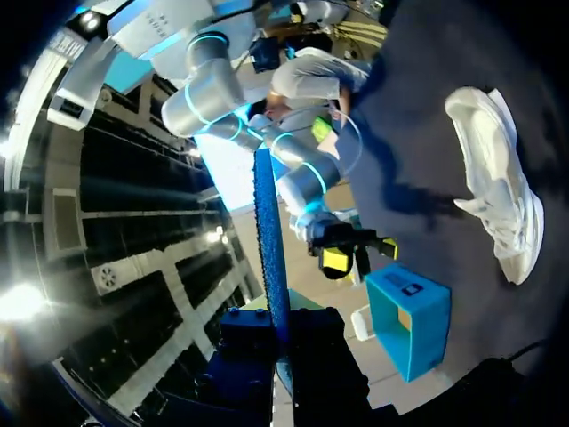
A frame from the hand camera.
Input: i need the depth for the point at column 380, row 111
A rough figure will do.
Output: 44 cm.
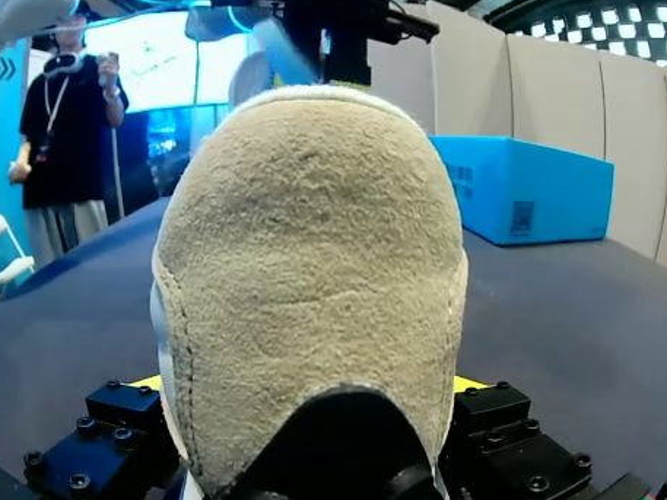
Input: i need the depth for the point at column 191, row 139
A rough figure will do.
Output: 193 cm.
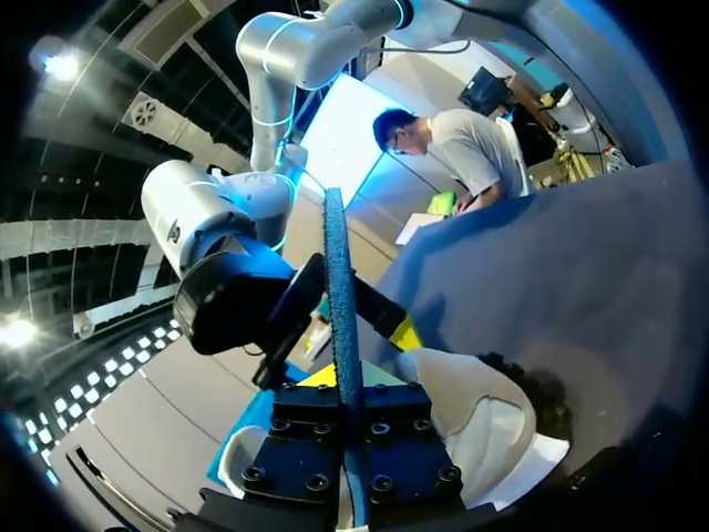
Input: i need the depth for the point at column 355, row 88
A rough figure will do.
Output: 135 cm.
